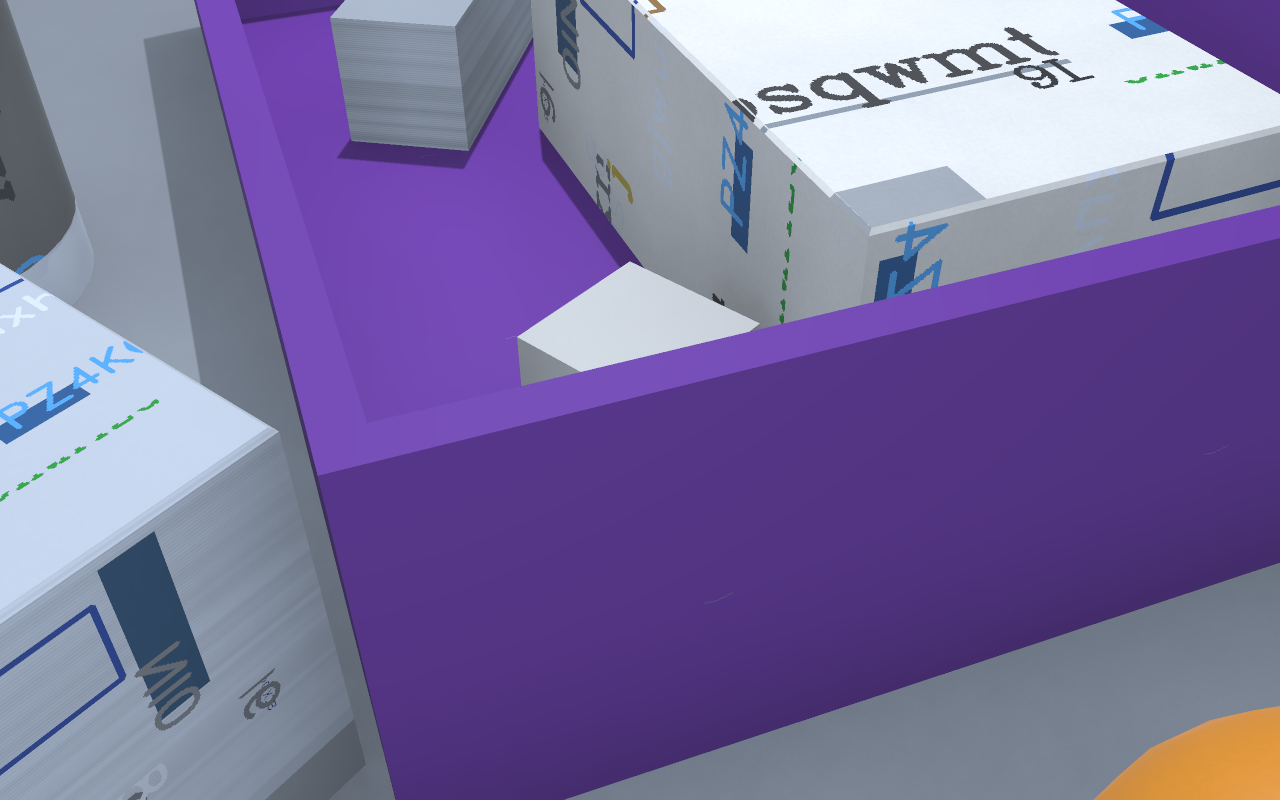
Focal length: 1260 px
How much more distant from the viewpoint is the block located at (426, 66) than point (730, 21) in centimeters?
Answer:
7.3 centimeters more distance.
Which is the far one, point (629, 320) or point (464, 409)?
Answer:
Point (629, 320).
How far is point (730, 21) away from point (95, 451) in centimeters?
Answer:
14.9 centimeters or so.
